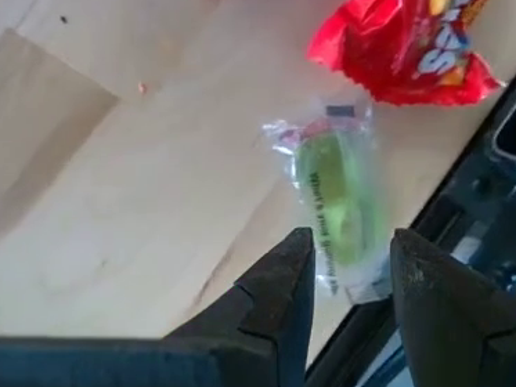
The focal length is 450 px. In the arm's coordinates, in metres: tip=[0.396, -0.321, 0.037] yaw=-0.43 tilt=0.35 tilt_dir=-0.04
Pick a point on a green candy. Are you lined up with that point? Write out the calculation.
Green candy: at (334, 205)
Where the gripper would land: (315, 214)
Offset right in the image ~ 0.006 m
Offset up in the image ~ 0.003 m
Image right, in the arm's axes = (cos(yaw), sin(yaw)) = (cos(-0.43), sin(-0.43)) = (0.909, -0.417)
Image up, in the arm's axes = (-sin(yaw), cos(yaw)) = (0.417, 0.909)
Move = offset right * image right + offset up * image up = 0.006 * (0.909, -0.417) + 0.003 * (0.417, 0.909) = (0.007, 0.000) m
Target = tip + move = (0.396, -0.321) + (0.007, 0.000) = (0.403, -0.321) m
Length of the move = sqrt(0.007**2 + 0.000**2) = 0.007 m
Lined up (within 0.02 m)? 0.007 < 0.02, so yes
